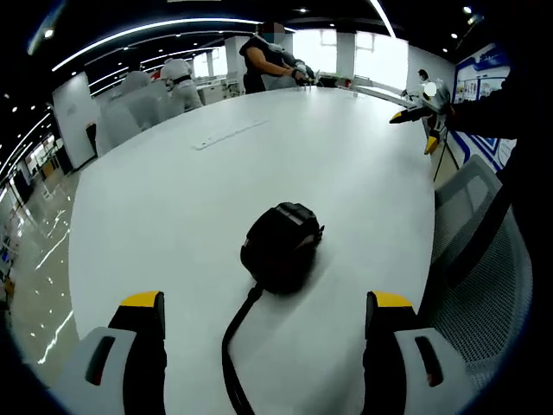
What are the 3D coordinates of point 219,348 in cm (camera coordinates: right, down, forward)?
(-5.7, 14.8, 14.9)

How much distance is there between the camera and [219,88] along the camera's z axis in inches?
115.11

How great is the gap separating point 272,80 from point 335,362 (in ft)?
5.49

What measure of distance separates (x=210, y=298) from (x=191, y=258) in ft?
0.22

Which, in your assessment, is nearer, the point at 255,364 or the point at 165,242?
the point at 255,364

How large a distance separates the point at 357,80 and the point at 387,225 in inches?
212.08

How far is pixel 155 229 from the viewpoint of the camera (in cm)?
27.1

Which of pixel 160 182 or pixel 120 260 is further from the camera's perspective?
pixel 160 182

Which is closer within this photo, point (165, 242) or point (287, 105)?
point (165, 242)

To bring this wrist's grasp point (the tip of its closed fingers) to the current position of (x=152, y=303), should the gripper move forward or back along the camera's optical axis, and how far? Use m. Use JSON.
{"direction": "back", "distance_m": 0.038}

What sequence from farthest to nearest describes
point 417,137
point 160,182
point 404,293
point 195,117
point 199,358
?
point 195,117
point 417,137
point 160,182
point 404,293
point 199,358

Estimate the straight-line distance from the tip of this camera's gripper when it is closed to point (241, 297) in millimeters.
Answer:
98

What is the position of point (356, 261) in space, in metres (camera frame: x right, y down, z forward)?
(0.114, 0.068, 0.224)

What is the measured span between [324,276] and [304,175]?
0.22 m

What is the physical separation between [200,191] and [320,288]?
276 millimetres

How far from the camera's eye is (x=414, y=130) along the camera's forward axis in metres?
0.68

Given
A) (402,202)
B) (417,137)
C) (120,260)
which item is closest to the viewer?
(120,260)

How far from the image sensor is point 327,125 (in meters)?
0.60

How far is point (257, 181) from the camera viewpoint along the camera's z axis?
35.2cm

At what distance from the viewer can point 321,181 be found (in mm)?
350

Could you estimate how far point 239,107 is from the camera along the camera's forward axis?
0.85 m

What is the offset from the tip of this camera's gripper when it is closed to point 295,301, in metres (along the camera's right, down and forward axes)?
(0.023, 0.045, 0.075)

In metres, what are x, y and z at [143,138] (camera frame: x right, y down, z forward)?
(-0.620, -0.348, 0.667)

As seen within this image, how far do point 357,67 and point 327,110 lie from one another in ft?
16.00

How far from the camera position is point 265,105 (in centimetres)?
86.1

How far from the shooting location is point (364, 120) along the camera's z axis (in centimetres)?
68.6

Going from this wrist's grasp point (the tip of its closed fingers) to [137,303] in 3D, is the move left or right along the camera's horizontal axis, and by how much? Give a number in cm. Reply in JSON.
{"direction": "left", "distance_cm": 8.1}
